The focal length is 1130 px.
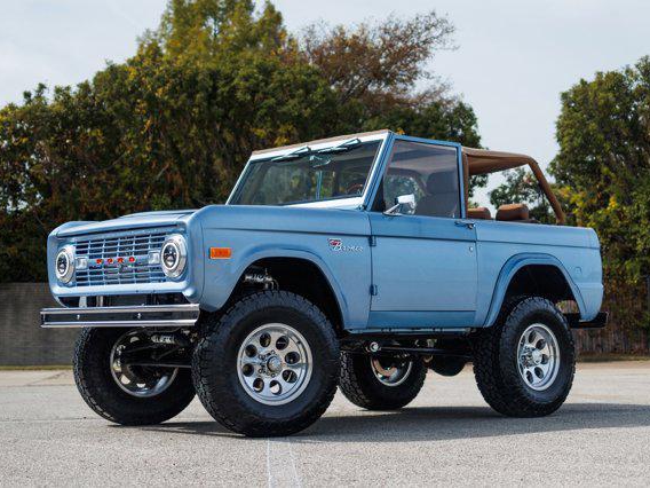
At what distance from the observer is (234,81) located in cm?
2811

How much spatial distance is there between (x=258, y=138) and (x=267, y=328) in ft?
67.3

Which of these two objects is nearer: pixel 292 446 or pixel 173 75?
pixel 292 446

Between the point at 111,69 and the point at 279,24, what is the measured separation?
1684 cm

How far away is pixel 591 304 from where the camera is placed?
1075cm

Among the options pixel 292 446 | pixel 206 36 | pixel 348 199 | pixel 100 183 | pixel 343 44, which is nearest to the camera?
pixel 292 446

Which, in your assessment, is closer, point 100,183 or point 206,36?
point 100,183

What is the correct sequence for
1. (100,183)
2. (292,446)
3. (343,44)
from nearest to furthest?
(292,446) < (100,183) < (343,44)

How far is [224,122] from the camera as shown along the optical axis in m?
28.3

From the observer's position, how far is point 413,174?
9585 millimetres

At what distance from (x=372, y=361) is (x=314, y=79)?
18.7m

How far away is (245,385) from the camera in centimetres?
793

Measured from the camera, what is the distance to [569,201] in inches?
1151

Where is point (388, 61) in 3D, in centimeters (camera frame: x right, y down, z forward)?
(201, -578, 3572)

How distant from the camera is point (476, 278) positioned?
9600 mm

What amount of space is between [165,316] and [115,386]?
167 cm

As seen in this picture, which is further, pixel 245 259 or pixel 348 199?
pixel 348 199

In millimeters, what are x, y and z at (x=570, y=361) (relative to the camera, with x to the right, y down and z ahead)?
(2229, 1065, 10248)

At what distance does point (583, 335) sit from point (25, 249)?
13.4 metres

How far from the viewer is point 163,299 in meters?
8.21

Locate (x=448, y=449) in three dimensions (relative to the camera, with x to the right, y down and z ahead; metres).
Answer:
(0.81, 1.36, 7.47)

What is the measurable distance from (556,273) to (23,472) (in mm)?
5706

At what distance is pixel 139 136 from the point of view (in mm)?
27364
